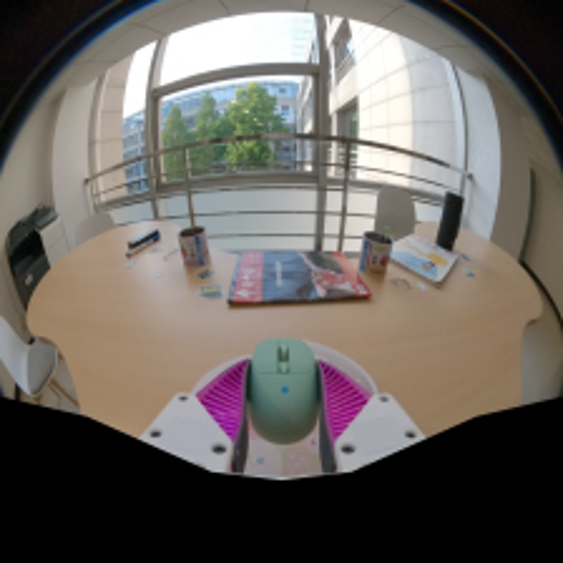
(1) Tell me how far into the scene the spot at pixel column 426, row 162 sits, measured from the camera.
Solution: 58 inches
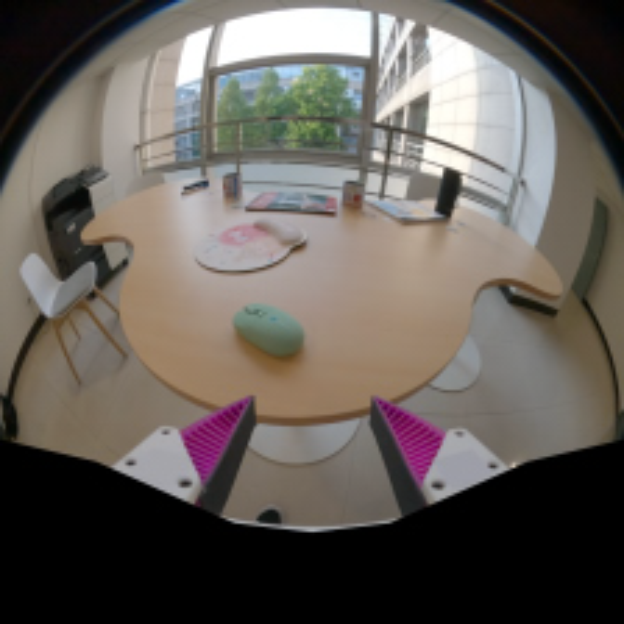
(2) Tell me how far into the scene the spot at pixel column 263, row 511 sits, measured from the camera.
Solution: 26 inches
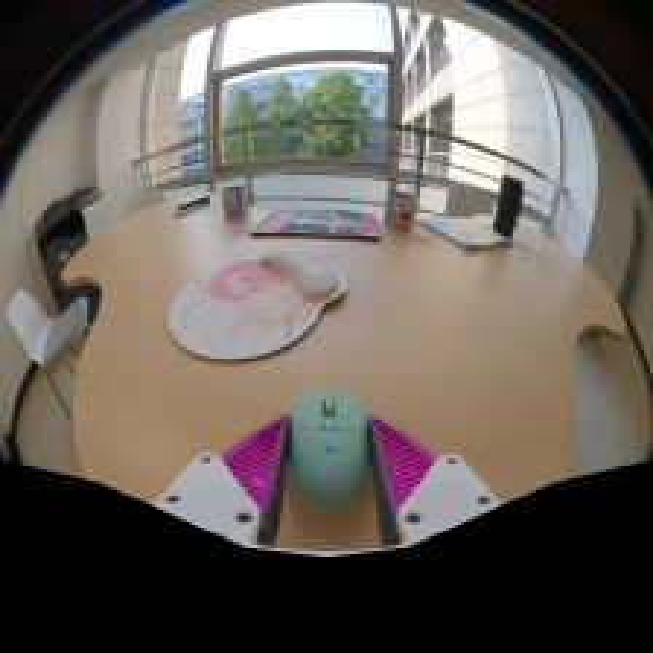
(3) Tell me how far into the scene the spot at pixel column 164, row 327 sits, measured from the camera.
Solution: 11 inches
